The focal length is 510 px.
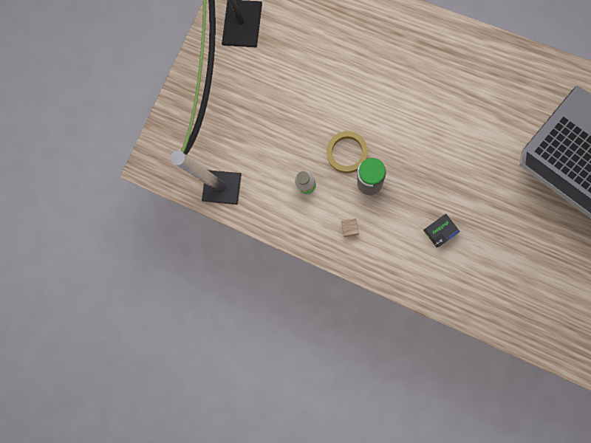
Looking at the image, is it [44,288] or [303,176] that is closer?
[303,176]

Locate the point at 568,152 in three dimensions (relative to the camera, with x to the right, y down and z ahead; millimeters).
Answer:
(657, -166, 1236)

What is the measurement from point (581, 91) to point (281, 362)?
4.293 ft

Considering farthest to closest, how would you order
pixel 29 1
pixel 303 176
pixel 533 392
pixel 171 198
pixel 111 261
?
1. pixel 29 1
2. pixel 111 261
3. pixel 533 392
4. pixel 171 198
5. pixel 303 176

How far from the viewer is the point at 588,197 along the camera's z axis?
3.950 ft

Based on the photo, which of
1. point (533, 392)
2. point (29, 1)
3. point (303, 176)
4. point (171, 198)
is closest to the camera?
point (303, 176)

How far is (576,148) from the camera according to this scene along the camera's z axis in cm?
123.5

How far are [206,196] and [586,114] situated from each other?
0.957 meters

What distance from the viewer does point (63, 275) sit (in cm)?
204.7

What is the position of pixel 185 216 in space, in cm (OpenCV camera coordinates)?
(-43.3, -1.9, 201.6)

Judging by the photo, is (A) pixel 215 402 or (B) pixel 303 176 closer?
(B) pixel 303 176

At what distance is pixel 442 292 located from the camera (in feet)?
4.093

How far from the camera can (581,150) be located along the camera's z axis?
1.233 meters

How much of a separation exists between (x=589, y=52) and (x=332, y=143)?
4.095 feet

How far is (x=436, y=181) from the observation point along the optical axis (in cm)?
127.7

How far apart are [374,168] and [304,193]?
225 mm

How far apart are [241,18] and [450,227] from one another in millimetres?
752

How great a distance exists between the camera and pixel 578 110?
1.245 m

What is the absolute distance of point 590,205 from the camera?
3.712ft

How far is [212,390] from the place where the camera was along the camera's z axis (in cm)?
193.3

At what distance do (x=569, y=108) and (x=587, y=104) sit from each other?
0.144 feet

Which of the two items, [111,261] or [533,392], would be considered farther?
[111,261]

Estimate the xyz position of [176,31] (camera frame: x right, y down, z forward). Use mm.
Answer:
(-488, -778, 2103)
